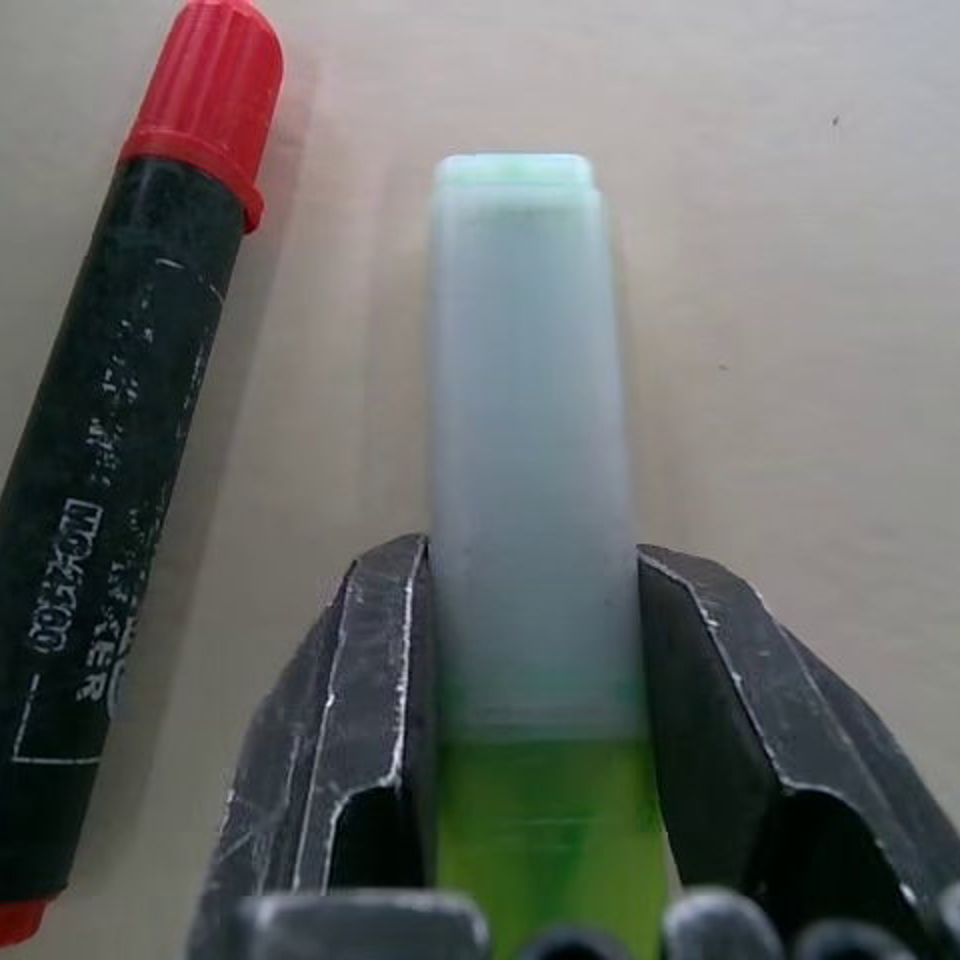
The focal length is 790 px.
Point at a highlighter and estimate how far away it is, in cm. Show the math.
Location: (517, 441)
Endpoints: (430, 558), (636, 556)
Size in the image = sqrt((636 - 430)^2 + (558 - 556)^2) = 206 px
True size ≈ 2.3 cm
Depth = focal length * true size / size in the image = 790 * 2.3 / 206 = 8.8 cm
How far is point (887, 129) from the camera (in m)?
0.127
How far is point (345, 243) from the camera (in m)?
0.116
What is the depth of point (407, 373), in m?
0.112
